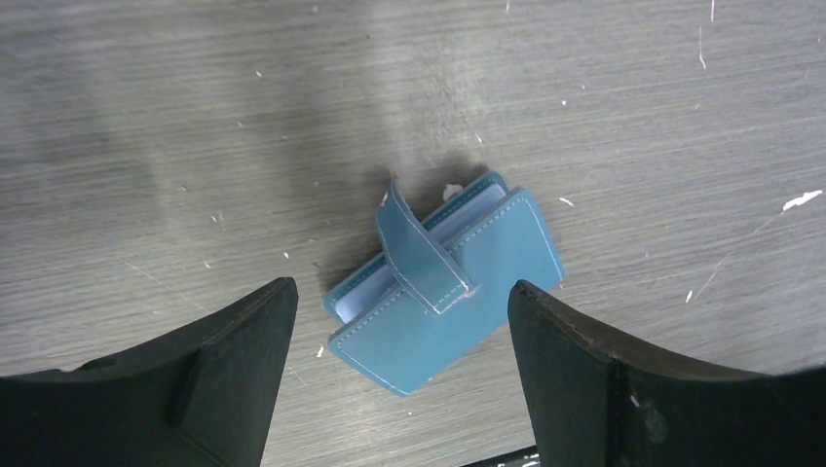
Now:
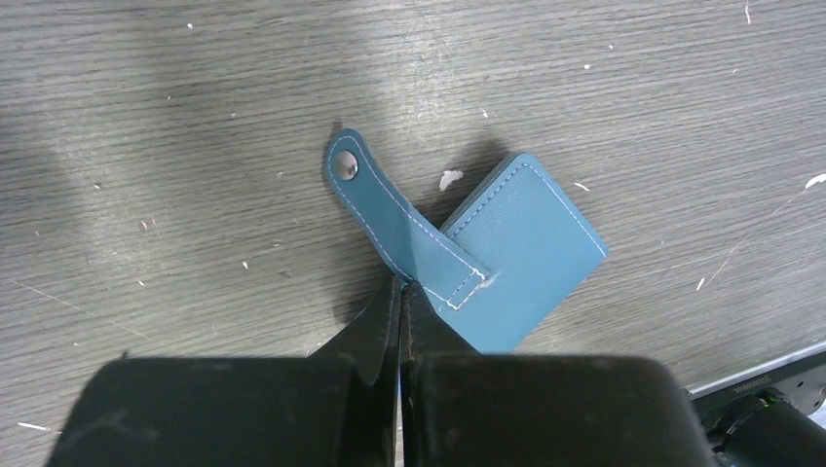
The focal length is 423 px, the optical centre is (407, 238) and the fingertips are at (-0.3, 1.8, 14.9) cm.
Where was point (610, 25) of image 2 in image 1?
[581, 70]
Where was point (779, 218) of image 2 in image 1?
[761, 237]
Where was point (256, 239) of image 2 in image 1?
[296, 234]
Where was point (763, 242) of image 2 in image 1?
[748, 260]
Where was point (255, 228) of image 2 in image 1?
[296, 225]
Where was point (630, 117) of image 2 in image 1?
[605, 143]
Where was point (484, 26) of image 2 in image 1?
[477, 72]
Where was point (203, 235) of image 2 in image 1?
[256, 229]
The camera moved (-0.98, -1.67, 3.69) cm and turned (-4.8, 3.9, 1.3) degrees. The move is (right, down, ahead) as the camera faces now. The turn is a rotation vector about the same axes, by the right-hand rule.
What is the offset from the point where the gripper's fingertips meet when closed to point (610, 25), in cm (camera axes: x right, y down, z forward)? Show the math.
Same point in image 1: (581, 70)
Lens distortion: small
With the camera's turn undone = (581, 70) rotated by (4.8, -3.9, -1.3) degrees = (550, 29)
Shift in x = 550 - 610 = -60 px
Pixels from centre = 550 - 407 = 143 px
Depth = (focal length * move right - pixels from centre * move ahead) / shift = (423 * (-0.98) - 143 * 3.69) / (-60) = (-414.54 - 527.67) / (-60) = -942.21 / (-60) = 15.7 cm
Right of the camera = (x - centre x) * depth / focal length = (610 - 407) * 15.7 / 423 = 7.5 cm
Down from the camera = (y - centre y) * depth / focal length = (25 - 238) * 15.7 / 423 = -7.9 cm
From the fingertips = (right, down, depth) - fingertips = (7.5, -7.9, 15.7) - (-0.3, 1.8, 14.9) = (7.8, -9.7, 0.8) cm
Would the fingertips close on that exact spot? no
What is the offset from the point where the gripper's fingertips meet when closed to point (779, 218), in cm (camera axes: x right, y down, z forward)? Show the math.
Same point in image 1: (761, 237)
Lens distortion: small
With the camera's turn undone = (761, 237) rotated by (4.8, -3.9, -1.3) degrees = (715, 195)
Shift in x = 715 - 779 = -64 px
Pixels from centre = 715 - 407 = 308 px
Depth = (focal length * move right - pixels from centre * move ahead) / shift = (423 * (-0.98) - 308 * 3.69) / (-64) = (-414.54 - 1136.52) / (-64) = -1551.06 / (-64) = 24.2 cm
Right of the camera: about 21.6 cm
Down from the camera: about -1.2 cm
From the fingertips = (right, down, depth) - fingertips = (21.6, -1.2, 24.2) - (-0.3, 1.8, 14.9) = (21.9, -3.0, 9.3) cm
Would the fingertips close on that exact spot? no
